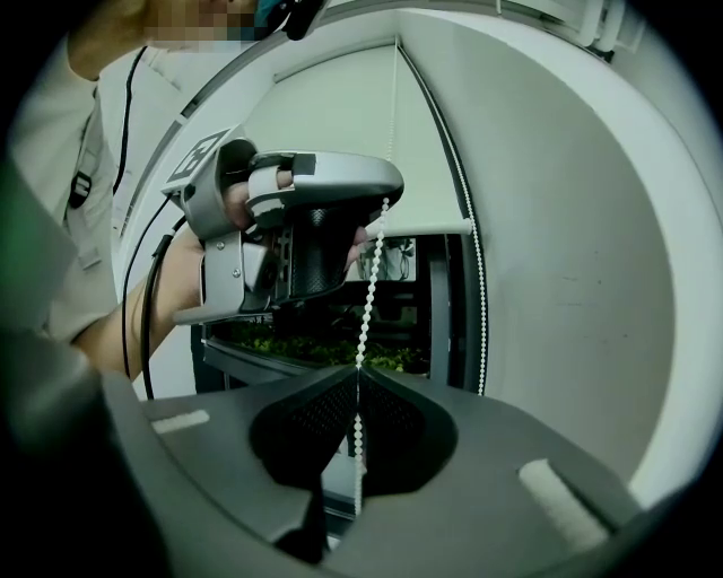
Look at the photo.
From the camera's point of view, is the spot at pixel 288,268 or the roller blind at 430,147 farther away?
roller blind at 430,147
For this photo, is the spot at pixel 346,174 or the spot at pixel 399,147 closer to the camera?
spot at pixel 346,174
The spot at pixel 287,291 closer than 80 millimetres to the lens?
nope
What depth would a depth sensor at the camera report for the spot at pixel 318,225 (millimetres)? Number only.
125
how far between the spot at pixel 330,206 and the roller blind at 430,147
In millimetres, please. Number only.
271
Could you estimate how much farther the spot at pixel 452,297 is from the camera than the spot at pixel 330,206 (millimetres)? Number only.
167
